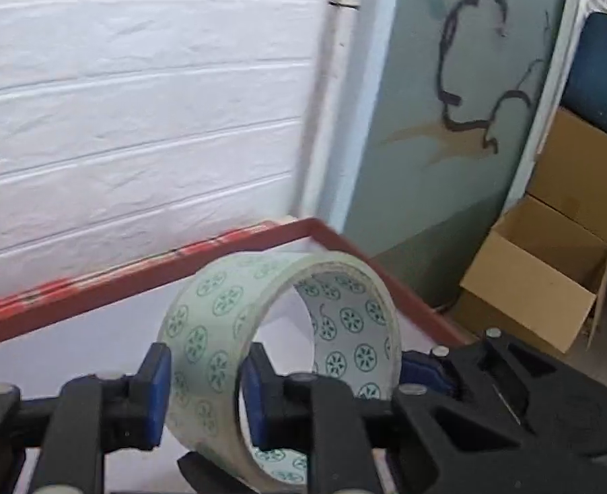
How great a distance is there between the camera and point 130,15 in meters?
0.375

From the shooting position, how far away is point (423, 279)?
3.869 feet

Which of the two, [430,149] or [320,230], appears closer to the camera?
[320,230]

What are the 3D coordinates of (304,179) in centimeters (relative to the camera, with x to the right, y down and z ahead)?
(0.2, -8.8, 65.8)

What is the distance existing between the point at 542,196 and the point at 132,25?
51.46 inches

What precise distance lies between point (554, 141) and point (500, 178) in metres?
0.234

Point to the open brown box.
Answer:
(305,234)

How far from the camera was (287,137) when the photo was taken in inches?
23.89

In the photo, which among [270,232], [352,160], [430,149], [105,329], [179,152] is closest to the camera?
[105,329]

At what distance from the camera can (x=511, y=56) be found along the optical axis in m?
0.977

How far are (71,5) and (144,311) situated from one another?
247mm

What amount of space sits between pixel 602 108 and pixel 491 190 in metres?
0.422

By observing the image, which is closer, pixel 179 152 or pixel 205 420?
pixel 205 420

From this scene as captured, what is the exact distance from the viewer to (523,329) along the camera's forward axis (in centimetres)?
105.5

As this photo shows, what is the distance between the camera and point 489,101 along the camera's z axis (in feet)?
3.222

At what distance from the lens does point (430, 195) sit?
96.8 cm

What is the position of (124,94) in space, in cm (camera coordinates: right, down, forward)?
(-15.6, -13.7, 41.2)

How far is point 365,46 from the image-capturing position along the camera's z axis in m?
0.572
